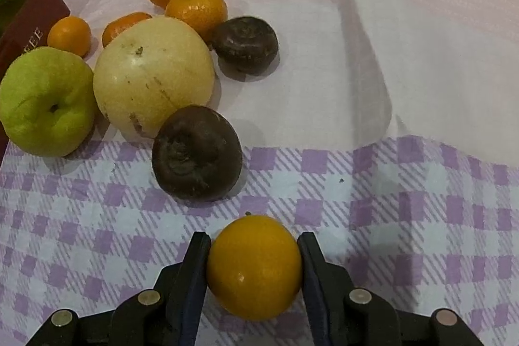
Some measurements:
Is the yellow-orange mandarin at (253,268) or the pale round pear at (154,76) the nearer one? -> the yellow-orange mandarin
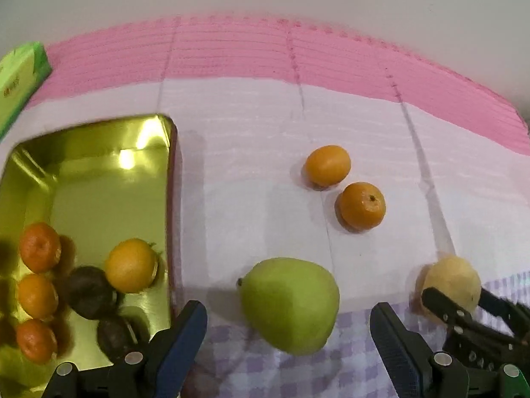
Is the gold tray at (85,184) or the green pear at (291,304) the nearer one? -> the green pear
